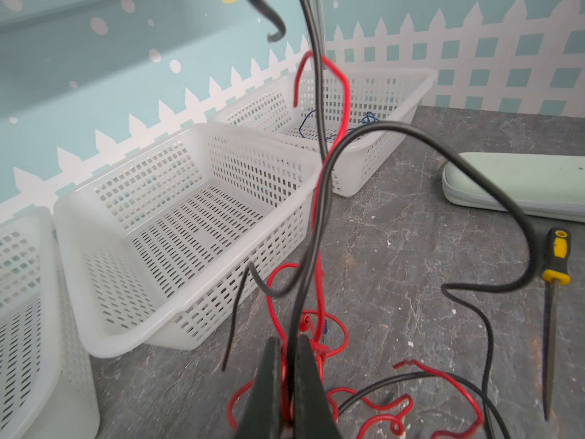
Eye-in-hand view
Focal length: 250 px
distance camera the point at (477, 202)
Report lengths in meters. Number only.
0.300
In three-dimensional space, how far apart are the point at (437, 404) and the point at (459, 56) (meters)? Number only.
0.575
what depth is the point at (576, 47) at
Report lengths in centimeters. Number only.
39.2
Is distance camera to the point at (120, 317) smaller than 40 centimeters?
yes
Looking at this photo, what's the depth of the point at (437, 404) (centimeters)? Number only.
19.7
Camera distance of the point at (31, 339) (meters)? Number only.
0.313
